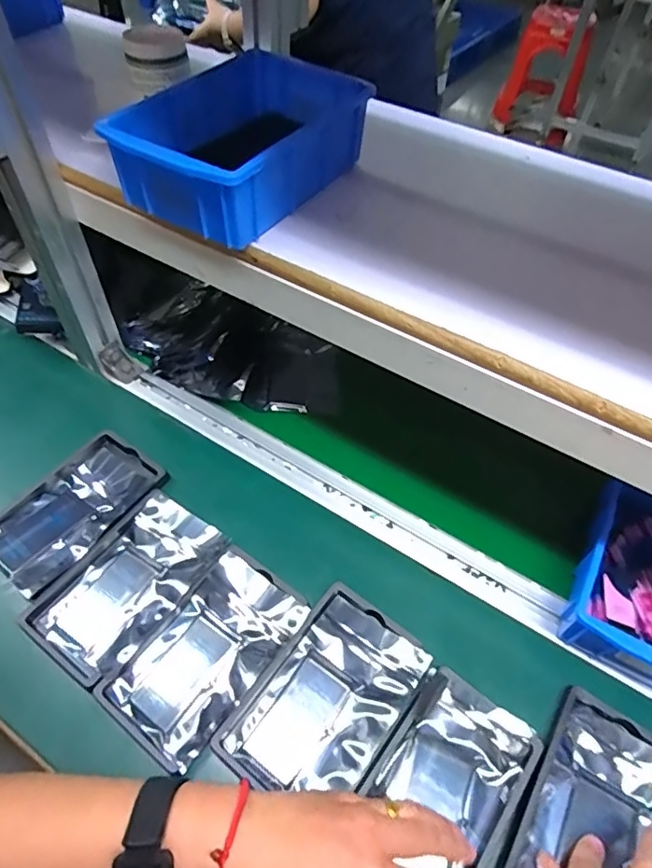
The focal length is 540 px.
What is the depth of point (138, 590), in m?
0.463
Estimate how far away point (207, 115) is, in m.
0.416
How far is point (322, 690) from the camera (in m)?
0.413
